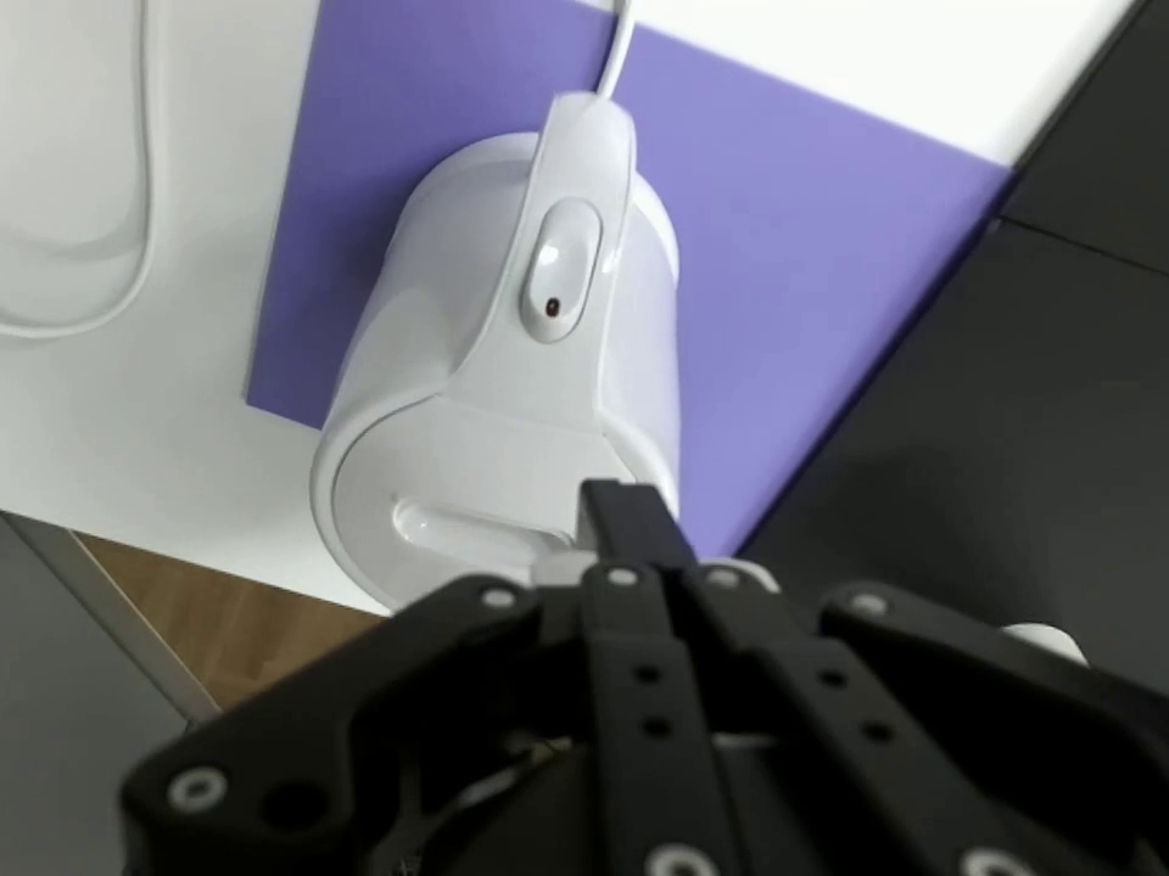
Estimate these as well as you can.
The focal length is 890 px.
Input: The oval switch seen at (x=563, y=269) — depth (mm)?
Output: approx. 243 millimeters
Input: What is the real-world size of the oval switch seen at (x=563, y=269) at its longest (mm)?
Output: approx. 40 millimeters
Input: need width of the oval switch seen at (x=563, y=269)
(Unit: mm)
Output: approx. 17 millimeters
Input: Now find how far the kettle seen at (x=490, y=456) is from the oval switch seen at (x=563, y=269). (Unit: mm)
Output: approx. 63 millimeters
